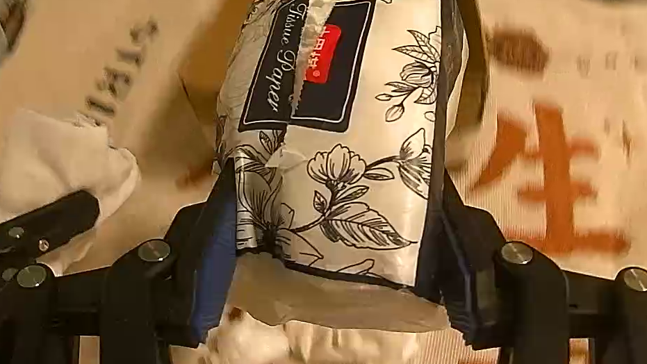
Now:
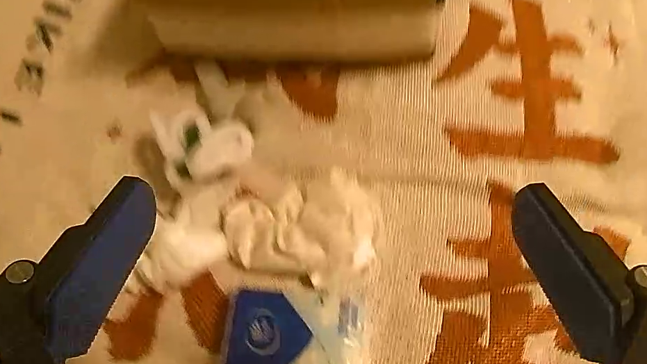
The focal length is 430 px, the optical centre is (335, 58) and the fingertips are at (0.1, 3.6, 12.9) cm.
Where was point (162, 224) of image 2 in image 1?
[229, 323]
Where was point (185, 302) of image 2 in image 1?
out of view
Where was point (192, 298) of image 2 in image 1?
out of view
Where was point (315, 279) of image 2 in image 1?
out of view
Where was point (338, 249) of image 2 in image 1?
[389, 344]
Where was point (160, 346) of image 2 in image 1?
out of view
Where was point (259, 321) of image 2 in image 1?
out of view
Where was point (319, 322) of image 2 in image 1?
out of view
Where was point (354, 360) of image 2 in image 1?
out of view
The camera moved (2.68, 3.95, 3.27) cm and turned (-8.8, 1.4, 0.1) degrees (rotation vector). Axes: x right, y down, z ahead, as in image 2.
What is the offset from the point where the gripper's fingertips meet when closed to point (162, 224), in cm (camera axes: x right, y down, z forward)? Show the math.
In image 1: (229, 323)
Lens distortion: large, but it has little effect on this depth
With the camera's turn undone = (229, 323) rotated by (8.8, -1.4, -0.1) degrees = (227, 241)
Shift in x = 227 - 162 = 65 px
Pixels from centre = 227 - 335 = -108 px
Depth = (focal length * move right - pixels from centre * move ahead) / shift = (430 * 2.68 - (-108) * 3.27) / 65 = (1152.4 - (-353.16)) / 65 = 1505.56 / 65 = 23.2 cm
Right of the camera: about -10.5 cm
Down from the camera: about 10.1 cm
Offset = (right, down, depth) - fingertips = (-10.5, 10.1, 23.2) - (0.1, 3.6, 12.9) = (-10.6, 6.5, 10.3) cm
Between the fingers? no
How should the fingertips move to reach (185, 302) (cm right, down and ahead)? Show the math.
In image 1: out of view, so can't triangulate
Depth: about 21.4 cm
Right of the camera: about -8.9 cm
Down from the camera: about 14.5 cm
Offset = (right, down, depth) - fingertips = (-8.9, 14.5, 21.4) - (0.1, 3.6, 12.9) = (-9.0, 10.9, 8.5) cm
Between the fingers? no
